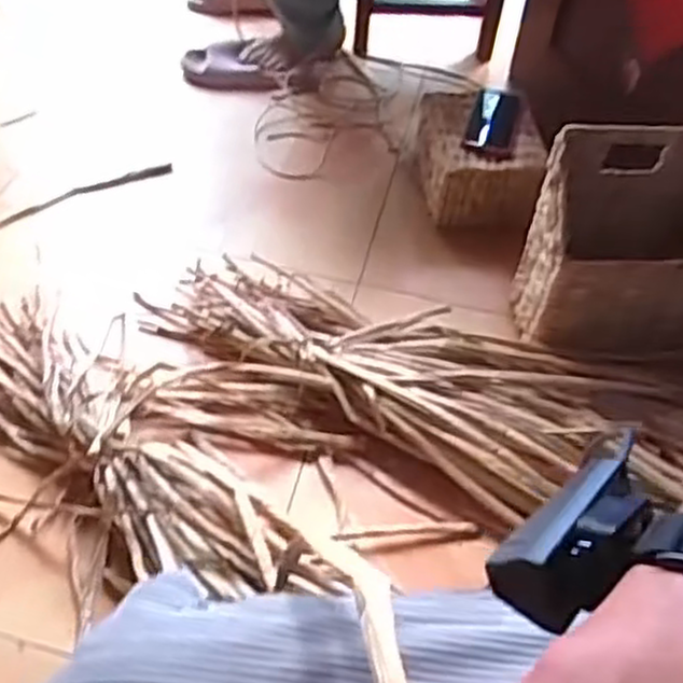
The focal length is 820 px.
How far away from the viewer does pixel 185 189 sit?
130.5cm

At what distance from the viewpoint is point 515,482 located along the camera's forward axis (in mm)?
963

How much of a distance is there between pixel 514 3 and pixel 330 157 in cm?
84.3

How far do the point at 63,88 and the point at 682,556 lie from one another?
1486 millimetres

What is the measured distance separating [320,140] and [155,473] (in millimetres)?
741

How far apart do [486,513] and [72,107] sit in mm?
1045

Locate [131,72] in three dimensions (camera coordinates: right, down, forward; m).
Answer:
(-0.414, -0.533, 1.579)

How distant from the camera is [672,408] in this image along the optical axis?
1.059m

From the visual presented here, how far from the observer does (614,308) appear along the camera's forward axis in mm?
1059

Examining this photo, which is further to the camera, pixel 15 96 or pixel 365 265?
pixel 15 96

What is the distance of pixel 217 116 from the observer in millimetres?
1464

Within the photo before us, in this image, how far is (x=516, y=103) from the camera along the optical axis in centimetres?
128.5

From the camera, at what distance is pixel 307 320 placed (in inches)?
43.62

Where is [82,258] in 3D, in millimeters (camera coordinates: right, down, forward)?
(-377, -124, 1180)

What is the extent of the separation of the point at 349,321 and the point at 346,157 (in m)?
0.402

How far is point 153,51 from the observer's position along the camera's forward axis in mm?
1612

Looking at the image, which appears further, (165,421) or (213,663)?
(165,421)

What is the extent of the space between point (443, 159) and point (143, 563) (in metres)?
0.721

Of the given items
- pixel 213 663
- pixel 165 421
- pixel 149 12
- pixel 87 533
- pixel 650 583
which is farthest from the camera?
pixel 149 12

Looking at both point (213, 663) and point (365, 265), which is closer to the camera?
point (213, 663)

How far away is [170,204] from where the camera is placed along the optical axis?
4.166 feet

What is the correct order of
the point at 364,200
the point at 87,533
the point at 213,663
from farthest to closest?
the point at 364,200
the point at 87,533
the point at 213,663

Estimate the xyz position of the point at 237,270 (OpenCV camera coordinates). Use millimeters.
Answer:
(-152, -106, 1191)
